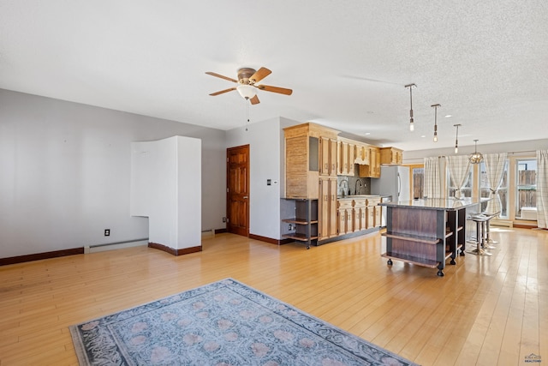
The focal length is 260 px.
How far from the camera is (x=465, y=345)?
2076 millimetres

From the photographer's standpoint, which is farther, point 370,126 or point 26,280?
point 370,126

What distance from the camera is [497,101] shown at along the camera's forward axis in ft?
14.1

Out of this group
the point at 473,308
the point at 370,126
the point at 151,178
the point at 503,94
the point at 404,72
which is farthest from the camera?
the point at 370,126

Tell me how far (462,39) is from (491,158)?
764cm

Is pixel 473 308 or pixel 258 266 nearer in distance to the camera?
pixel 473 308

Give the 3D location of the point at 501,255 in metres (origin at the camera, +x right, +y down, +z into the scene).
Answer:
(4.05, 1.30, 4.68)

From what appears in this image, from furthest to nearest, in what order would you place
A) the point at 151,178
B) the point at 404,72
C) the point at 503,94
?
the point at 151,178 > the point at 503,94 > the point at 404,72

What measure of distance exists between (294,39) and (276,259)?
327 centimetres

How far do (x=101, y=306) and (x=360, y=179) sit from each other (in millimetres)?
7042

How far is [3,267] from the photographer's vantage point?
3939 mm

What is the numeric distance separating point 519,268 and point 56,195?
747 centimetres

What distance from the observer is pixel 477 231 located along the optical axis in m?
4.88

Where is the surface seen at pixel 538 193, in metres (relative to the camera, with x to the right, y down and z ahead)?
(7.60, 0.30, 7.57)

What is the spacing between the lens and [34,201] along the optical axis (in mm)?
4234

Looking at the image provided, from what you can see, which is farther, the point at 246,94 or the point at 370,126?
the point at 370,126

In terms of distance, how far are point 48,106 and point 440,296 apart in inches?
249

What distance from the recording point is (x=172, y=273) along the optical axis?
3721 millimetres

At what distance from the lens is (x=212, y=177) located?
651 cm

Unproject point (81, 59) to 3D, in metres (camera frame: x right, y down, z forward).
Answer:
(-2.17, -1.39, 2.97)

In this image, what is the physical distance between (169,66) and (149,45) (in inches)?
18.8

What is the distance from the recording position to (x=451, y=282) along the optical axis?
11.2ft

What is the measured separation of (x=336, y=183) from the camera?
5.81m
